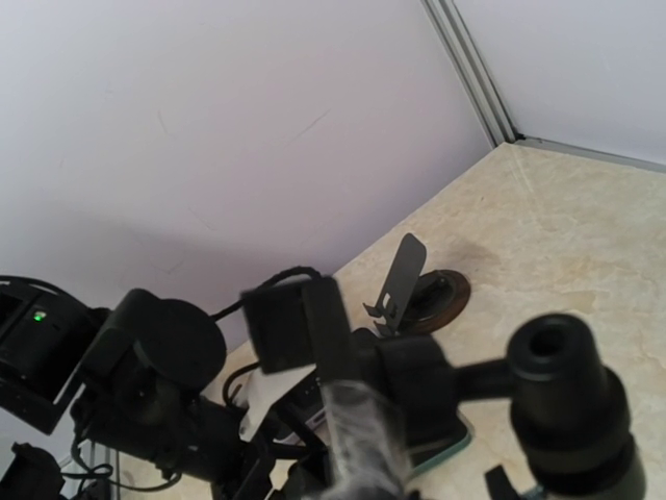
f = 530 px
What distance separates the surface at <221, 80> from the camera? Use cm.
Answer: 65.1 centimetres.
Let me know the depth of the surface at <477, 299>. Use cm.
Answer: 52.9 centimetres.
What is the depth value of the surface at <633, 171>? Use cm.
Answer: 54.3 centimetres.
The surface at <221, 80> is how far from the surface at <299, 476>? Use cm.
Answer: 49.6 centimetres.
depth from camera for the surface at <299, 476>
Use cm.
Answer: 33.6 centimetres.
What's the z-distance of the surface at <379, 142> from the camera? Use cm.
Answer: 75.2 centimetres.
